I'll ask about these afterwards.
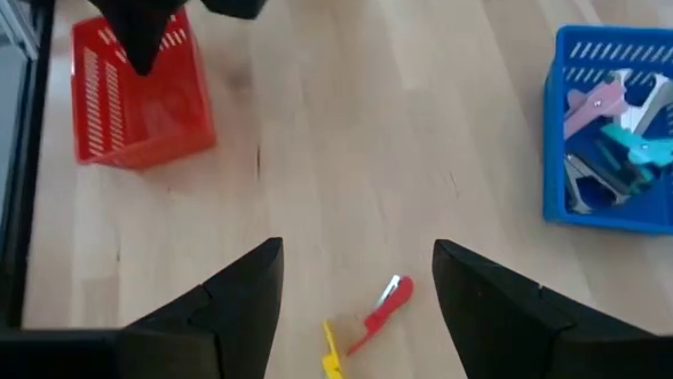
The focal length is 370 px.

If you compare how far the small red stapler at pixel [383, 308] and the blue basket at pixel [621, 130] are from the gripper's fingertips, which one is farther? the blue basket
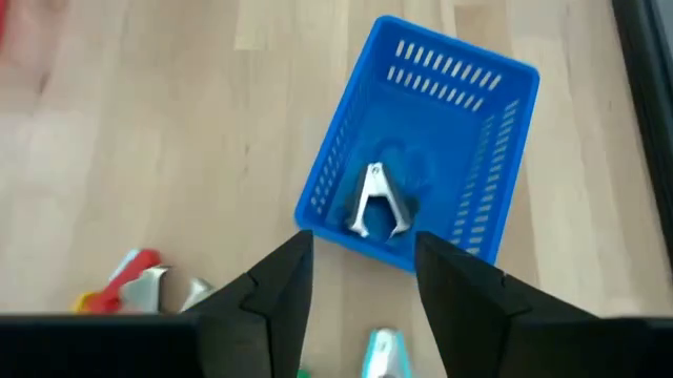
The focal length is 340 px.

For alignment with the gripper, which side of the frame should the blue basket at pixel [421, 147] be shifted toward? left
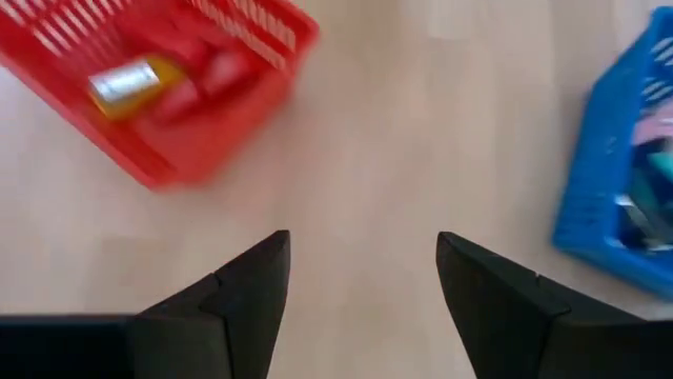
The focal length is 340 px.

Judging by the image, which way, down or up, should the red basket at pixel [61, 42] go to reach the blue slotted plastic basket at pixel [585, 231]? down
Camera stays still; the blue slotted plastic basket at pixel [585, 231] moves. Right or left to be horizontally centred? left
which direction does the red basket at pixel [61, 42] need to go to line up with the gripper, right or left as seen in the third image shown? right
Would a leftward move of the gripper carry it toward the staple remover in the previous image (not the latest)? no
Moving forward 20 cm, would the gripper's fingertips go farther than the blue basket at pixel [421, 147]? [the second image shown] yes
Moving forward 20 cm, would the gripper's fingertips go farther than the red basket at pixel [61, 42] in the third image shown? yes
